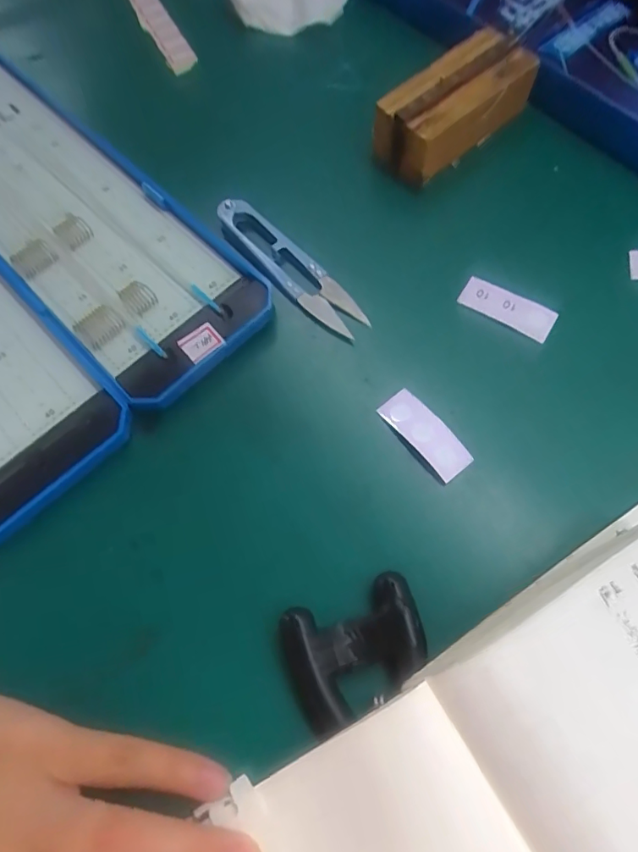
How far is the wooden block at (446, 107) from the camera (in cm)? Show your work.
Opposite edges: (377, 159), (532, 51)
Real size ≈ 10.4 cm
Size in pixels = sqrt((532 - 377)^2 + (159 - 51)^2) = 189 px
Focal length ≈ 500 px
Depth = focal length * real size / size in pixels = 500 * 10.4 / 189 = 27.5 cm
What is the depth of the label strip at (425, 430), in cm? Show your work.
Opposite edges: (390, 397), (462, 471)
Real size ≈ 4.6 cm
Size in pixels = sqrt((462 - 390)^2 + (471 - 397)^2) = 103 px
Depth = focal length * real size / size in pixels = 500 * 4.6 / 103 = 22.3 cm
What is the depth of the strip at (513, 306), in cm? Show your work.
Opposite edges: (464, 286), (551, 330)
Real size ≈ 4.8 cm
Size in pixels = sqrt((551 - 464)^2 + (330 - 286)^2) = 97 px
Depth = focal length * real size / size in pixels = 500 * 4.8 / 97 = 24.7 cm
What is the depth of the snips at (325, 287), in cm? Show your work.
Opposite edges: (217, 210), (353, 337)
Real size ≈ 9.5 cm
Size in pixels = sqrt((353 - 217)^2 + (337 - 210)^2) = 186 px
Depth = focal length * real size / size in pixels = 500 * 9.5 / 186 = 25.5 cm
